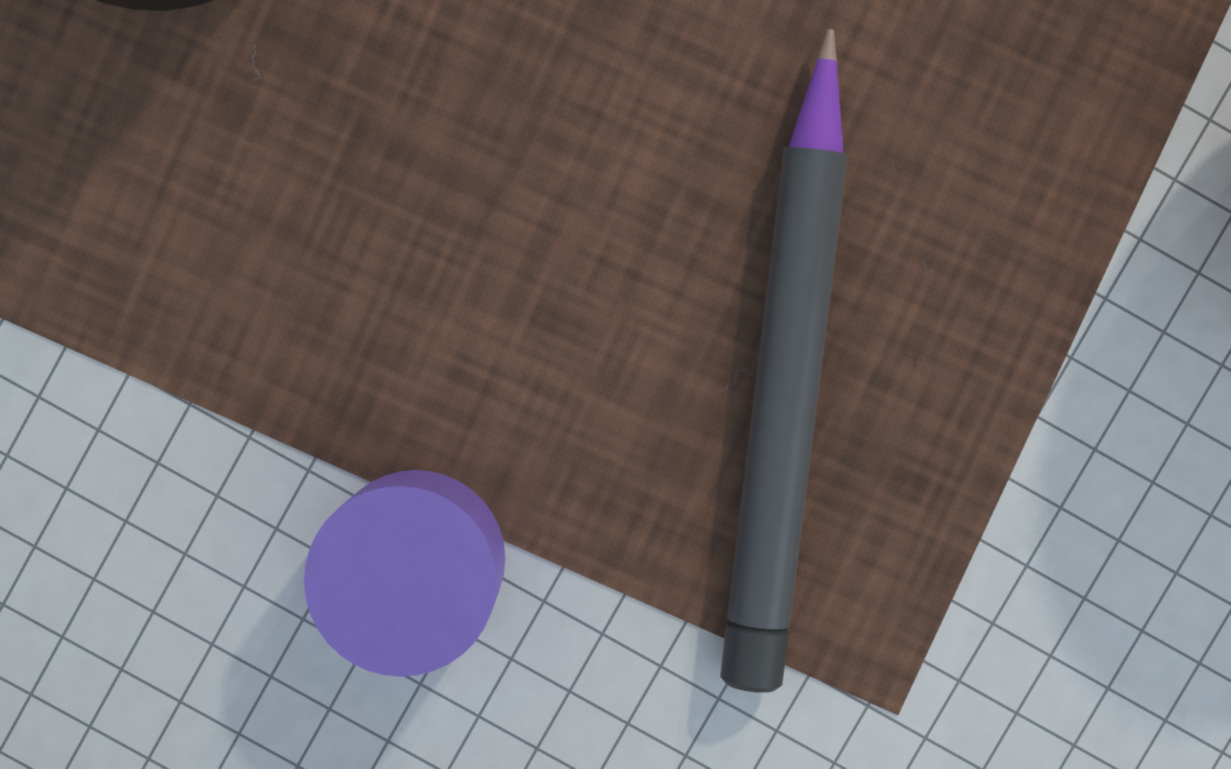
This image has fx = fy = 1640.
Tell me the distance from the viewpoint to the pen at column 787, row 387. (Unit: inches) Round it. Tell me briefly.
Roughly 11 in.

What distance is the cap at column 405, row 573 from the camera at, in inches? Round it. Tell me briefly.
Somewhere near 10 in.

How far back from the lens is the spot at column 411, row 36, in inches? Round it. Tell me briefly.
Looks like 11 in.

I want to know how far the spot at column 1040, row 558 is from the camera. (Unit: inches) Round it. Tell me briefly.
Estimated at 11 in.

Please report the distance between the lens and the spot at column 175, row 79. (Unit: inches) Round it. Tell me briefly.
Close to 11 in.

